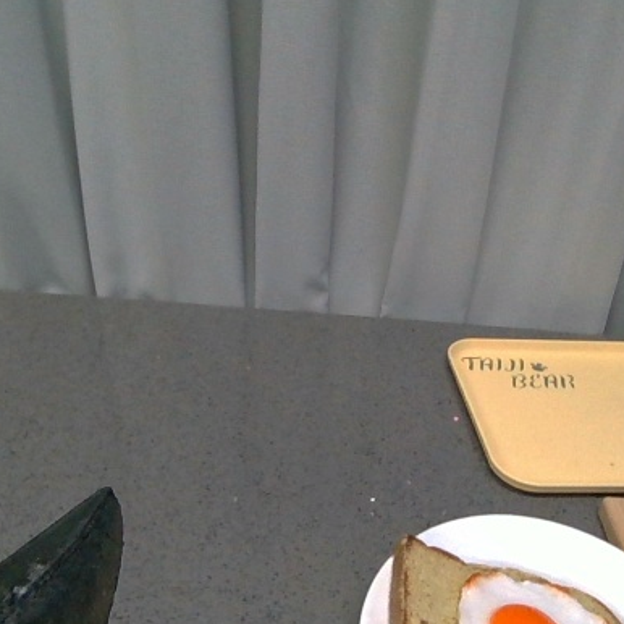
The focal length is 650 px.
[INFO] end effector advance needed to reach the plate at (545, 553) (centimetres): 23.1
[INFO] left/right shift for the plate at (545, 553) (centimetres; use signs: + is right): 13.2
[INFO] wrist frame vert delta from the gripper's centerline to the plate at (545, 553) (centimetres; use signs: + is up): -23.2
